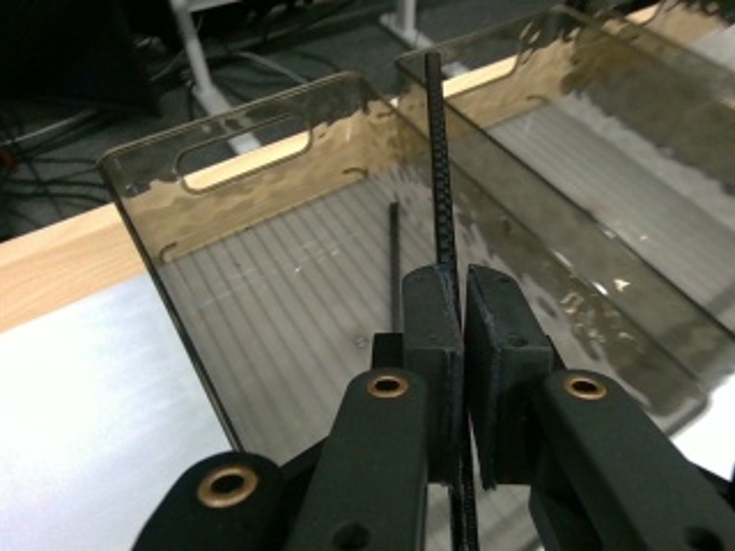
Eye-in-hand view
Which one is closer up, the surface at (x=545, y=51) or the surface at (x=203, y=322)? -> The surface at (x=203, y=322) is the nearer one.
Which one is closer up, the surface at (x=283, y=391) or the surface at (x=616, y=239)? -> The surface at (x=616, y=239) is the nearer one.
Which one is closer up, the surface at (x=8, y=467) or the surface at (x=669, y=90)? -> The surface at (x=8, y=467) is the nearer one.
